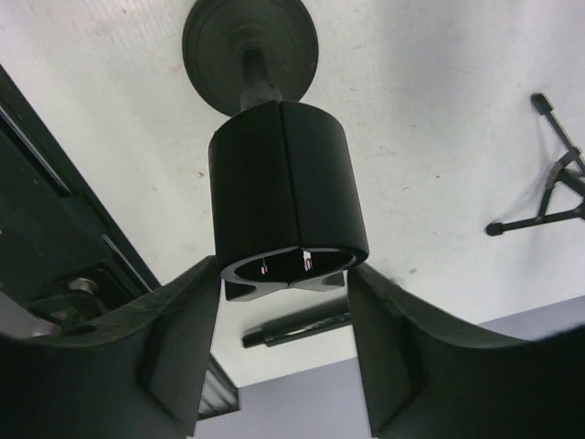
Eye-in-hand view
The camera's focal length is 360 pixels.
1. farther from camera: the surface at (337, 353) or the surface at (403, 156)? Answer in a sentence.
For the surface at (337, 353) versus the surface at (403, 156), the deeper object is the surface at (337, 353).
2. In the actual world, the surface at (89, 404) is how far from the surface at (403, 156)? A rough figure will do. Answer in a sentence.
The surface at (89, 404) and the surface at (403, 156) are 37 centimeters apart.
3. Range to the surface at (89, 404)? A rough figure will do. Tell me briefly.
The depth of the surface at (89, 404) is 6 centimeters.
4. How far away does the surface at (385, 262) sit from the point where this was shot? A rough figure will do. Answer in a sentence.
The surface at (385, 262) has a depth from the camera of 48 centimeters.
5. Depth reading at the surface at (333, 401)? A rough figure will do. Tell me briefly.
The depth of the surface at (333, 401) is 63 centimeters.
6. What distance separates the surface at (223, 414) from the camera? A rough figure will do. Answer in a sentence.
The range from the camera to the surface at (223, 414) is 66 centimeters.
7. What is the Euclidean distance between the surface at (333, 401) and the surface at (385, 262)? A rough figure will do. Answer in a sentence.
The vector from the surface at (333, 401) to the surface at (385, 262) has a length of 31 centimeters.
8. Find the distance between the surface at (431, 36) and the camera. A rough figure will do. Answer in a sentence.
The camera is separated from the surface at (431, 36) by 31 centimeters.
